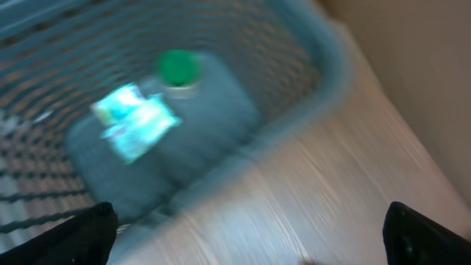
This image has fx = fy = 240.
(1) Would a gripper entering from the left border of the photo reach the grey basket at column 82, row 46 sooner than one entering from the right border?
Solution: yes
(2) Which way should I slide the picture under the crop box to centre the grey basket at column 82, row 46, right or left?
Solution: right
